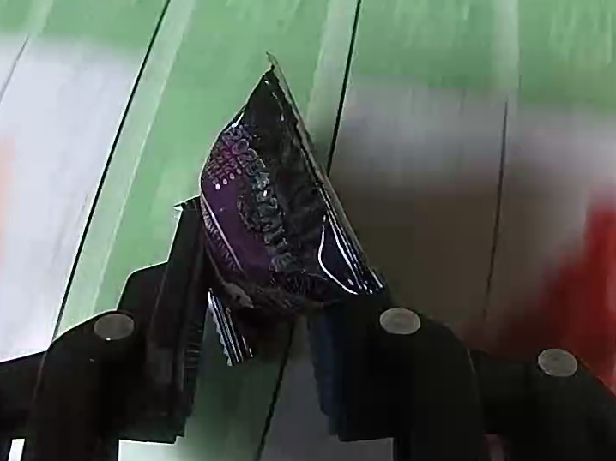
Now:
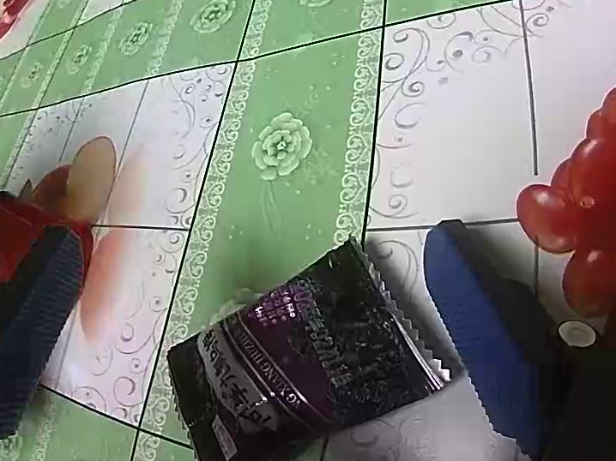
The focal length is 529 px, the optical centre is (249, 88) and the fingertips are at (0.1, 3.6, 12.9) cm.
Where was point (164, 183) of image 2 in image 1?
[39, 197]
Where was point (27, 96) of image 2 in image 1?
out of view
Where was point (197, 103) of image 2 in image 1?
[89, 96]
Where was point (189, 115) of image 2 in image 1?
[77, 110]
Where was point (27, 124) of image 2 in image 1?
out of view
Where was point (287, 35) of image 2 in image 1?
[218, 44]
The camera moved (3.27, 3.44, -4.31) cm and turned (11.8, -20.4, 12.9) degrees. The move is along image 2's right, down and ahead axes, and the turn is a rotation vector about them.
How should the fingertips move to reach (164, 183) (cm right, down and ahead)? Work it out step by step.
Same point in image 1: (39, 197)
Lens distortion: large, but it has little effect on this depth
With the camera's turn undone = (39, 197) rotated by (-11.8, 20.4, -12.9) degrees = (271, 331)
Shift in y = 331 - 183 = 148 px
Pixels from centre = 331 - 88 = 243 px
Depth = (focal length * move down - pixels from centre * move ahead) / shift = (529 * 3.44 - 243 * (-4.31)) / 148 = (1819.76 - (-1047.33)) / 148 = 2867.09 / 148 = 19.4 cm
Right of the camera = (x - centre x) * depth / focal length = (164 - 249) * 19.4 / 529 = -3.1 cm
Down from the camera = (y - centre y) * depth / focal length = (183 - 88) * 19.4 / 529 = 3.5 cm
From the fingertips = (right, down, depth) - fingertips = (-3.1, 3.5, 19.4) - (0.1, 3.6, 12.9) = (-3.2, -0.1, 6.5) cm
Between the fingers? no
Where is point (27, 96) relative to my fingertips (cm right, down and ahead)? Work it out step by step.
Same point in image 1: out of view, so can't triangulate
Estimated depth ≈ 29.9 cm
Right of the camera ≈ -13.4 cm
Down from the camera ≈ 0.5 cm
From the fingertips = (right, down, depth) - fingertips = (-13.4, 0.5, 29.9) - (0.1, 3.6, 12.9) = (-13.5, -3.1, 17.0) cm
Between the fingers? no
